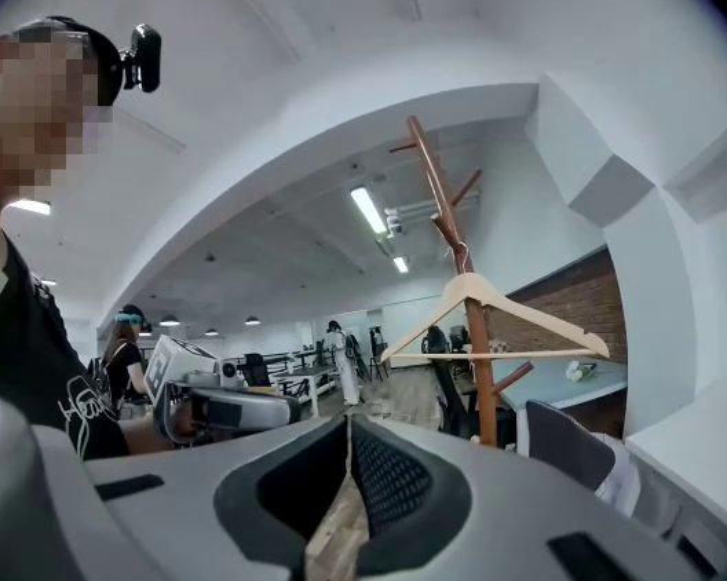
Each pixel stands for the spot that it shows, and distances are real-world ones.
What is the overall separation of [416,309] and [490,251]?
2510 millimetres

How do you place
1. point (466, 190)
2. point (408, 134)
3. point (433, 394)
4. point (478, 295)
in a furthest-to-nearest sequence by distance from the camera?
point (433, 394), point (408, 134), point (466, 190), point (478, 295)

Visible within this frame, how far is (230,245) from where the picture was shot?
308.1 cm

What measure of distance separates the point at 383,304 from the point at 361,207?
2.717m

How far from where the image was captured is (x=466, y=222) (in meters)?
3.407

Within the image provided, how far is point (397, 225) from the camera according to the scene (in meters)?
3.037

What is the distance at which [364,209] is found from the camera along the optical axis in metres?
2.684

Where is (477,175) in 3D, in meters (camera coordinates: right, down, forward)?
(0.229, -0.235, 0.373)

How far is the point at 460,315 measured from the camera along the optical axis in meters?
5.252

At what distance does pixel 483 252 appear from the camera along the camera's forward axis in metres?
2.828

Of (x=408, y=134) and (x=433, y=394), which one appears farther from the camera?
(x=433, y=394)

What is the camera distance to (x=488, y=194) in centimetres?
218.0

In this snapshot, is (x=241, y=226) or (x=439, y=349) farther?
(x=241, y=226)

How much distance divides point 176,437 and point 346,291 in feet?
16.205

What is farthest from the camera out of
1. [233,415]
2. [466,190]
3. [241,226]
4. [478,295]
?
[241,226]

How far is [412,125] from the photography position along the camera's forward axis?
476 millimetres

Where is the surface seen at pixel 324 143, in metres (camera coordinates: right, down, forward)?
(-0.186, -0.737, 0.930)

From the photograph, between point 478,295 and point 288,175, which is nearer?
point 478,295

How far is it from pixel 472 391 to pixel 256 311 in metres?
5.031

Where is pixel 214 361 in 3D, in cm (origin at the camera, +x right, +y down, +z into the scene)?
(-18.0, 8.3, 20.7)

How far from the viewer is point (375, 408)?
2954 millimetres

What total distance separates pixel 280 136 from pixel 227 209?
59.7 cm

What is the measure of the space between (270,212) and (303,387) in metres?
3.452
